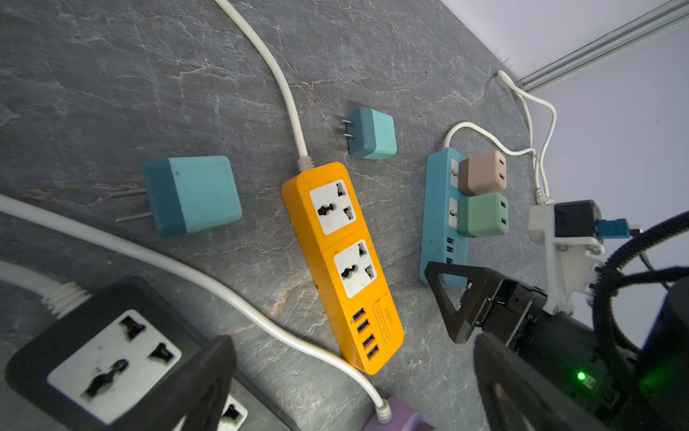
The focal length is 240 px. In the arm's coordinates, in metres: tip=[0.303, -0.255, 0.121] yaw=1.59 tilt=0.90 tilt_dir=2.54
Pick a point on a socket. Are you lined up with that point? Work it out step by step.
Socket: pixel (338, 250)
Spot straight below the gripper: (262, 316)
Gap right in the image: about 0.046 m
Gap up in the image: about 0.044 m
Image right, in the arm's axes = (cos(yaw), sin(yaw)) = (cos(1.59), sin(1.59)) = (-0.019, 1.000)
Image up, in the arm's axes = (-sin(yaw), cos(yaw)) = (-1.000, -0.019)
Move = gap right * image right + gap up * image up = 0.046 * (-0.019, 1.000) + 0.044 * (-1.000, -0.019) = (-0.045, 0.045) m
New position = tip + move = (0.303, -0.255) + (-0.045, 0.045) = (0.258, -0.210) m
Distance to move = sqrt((-0.045)^2 + 0.045^2) = 0.064 m
Lined up (within 0.02 m)? 0.064 >= 0.02, so no
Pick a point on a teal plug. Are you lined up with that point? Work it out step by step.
Teal plug: pixel (369, 133)
Spot straight below the gripper: (262, 316)
Gap right in the image: about 0.081 m
Gap up in the image: about 0.148 m
Image right, in the arm's axes = (cos(yaw), sin(yaw)) = (cos(1.59), sin(1.59)) = (-0.019, 1.000)
Image up, in the arm's axes = (-sin(yaw), cos(yaw)) = (-1.000, -0.019)
Move = gap right * image right + gap up * image up = 0.081 * (-0.019, 1.000) + 0.148 * (-1.000, -0.019) = (-0.150, 0.078) m
New position = tip + move = (0.303, -0.255) + (-0.150, 0.078) = (0.153, -0.177) m
Distance to move = sqrt((-0.150)^2 + 0.078^2) = 0.169 m
Lined up (within 0.02 m)? 0.169 >= 0.02, so no
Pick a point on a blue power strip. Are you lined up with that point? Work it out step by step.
Blue power strip: pixel (443, 243)
Spot straight below the gripper: (262, 316)
Gap right in the image: about 0.185 m
Gap up in the image: about 0.057 m
Image right, in the arm's axes = (cos(yaw), sin(yaw)) = (cos(1.59), sin(1.59)) = (-0.019, 1.000)
Image up, in the arm's axes = (-sin(yaw), cos(yaw)) = (-1.000, -0.019)
Move = gap right * image right + gap up * image up = 0.185 * (-0.019, 1.000) + 0.057 * (-1.000, -0.019) = (-0.061, 0.184) m
New position = tip + move = (0.303, -0.255) + (-0.061, 0.184) = (0.242, -0.071) m
Distance to move = sqrt((-0.061)^2 + 0.184^2) = 0.194 m
Lined up (within 0.02 m)? 0.194 >= 0.02, so no
